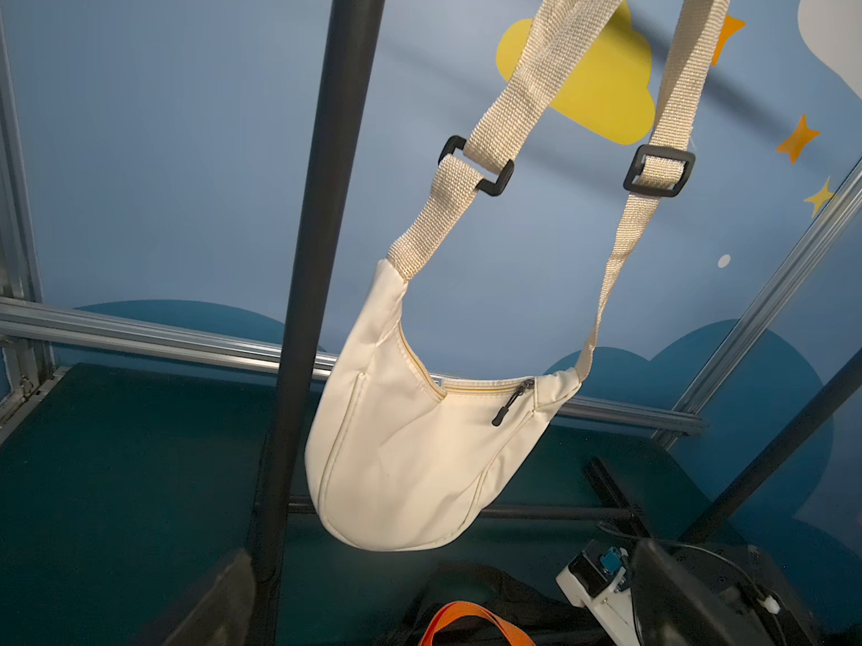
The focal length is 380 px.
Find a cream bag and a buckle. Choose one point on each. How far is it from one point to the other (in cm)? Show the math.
Cream bag: at (416, 447), depth ≈ 30.0 cm
Buckle: at (648, 150), depth ≈ 21.6 cm
Difference across the image ≈ 22.9 cm
Depth difference = 30.0 − 21.6 = 8.4 cm
Straight-line distance = √(difference across the image² + depth difference²) = √(22.9² + 8.4²) = 24.4 cm
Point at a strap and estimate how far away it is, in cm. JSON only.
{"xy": [457, 609], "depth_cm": 37.6}
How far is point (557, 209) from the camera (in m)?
0.573
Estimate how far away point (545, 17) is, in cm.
16.9
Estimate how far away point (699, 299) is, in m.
0.746
